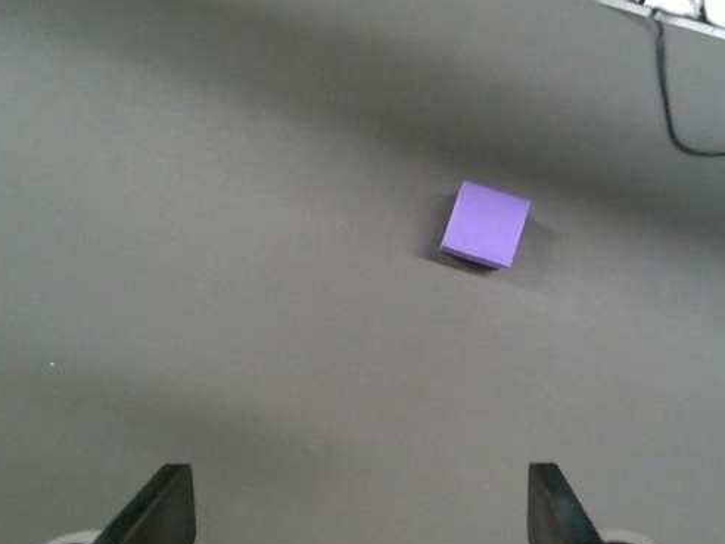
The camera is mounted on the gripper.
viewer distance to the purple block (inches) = 19
